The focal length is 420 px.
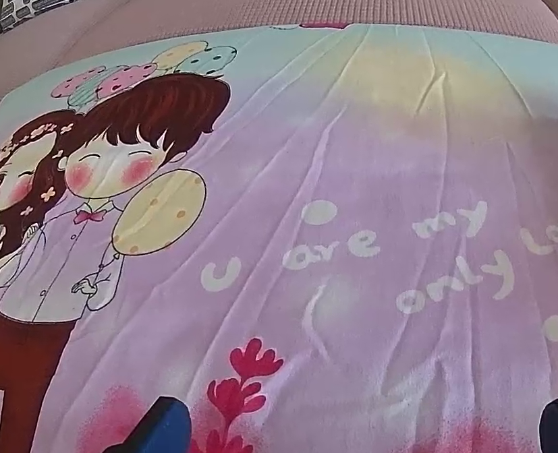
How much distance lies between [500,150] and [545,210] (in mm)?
53

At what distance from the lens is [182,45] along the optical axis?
410 millimetres

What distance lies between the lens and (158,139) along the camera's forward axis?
11.66 inches

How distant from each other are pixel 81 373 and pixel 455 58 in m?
0.344

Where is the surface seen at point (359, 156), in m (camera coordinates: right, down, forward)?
(0.047, -0.043, 0.244)

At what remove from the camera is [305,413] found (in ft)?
0.504

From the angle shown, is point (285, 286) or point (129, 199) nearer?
point (285, 286)

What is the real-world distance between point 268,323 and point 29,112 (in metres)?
0.386

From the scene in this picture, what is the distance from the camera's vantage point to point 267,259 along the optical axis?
20.9cm

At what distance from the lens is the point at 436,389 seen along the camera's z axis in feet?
0.488

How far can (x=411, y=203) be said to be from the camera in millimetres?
214

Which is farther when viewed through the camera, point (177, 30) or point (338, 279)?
point (177, 30)

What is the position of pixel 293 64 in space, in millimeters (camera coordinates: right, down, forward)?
(8, -135, 328)

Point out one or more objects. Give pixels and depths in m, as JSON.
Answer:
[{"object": "printed blanket", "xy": [337, 250], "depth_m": 0.204}]

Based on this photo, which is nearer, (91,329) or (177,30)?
(91,329)

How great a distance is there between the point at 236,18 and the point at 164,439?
0.478 meters

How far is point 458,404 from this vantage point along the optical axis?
14.2 centimetres

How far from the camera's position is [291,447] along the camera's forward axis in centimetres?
14.5
